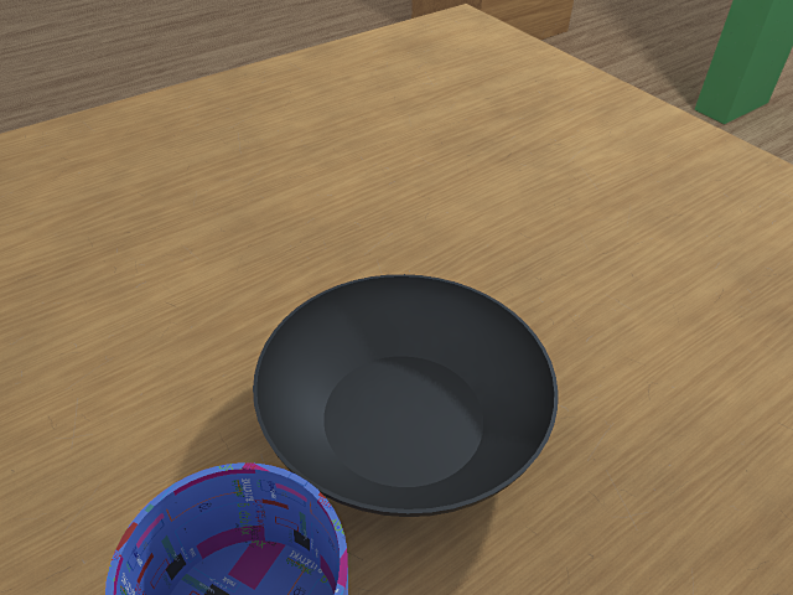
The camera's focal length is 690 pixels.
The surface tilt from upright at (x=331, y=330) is 45 degrees.
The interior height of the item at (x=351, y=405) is 3.3 centimeters.
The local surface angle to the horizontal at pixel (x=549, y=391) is 66 degrees.
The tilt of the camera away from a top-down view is 46 degrees.
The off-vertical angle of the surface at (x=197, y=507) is 1 degree.
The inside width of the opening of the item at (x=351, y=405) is 14.1 centimeters.
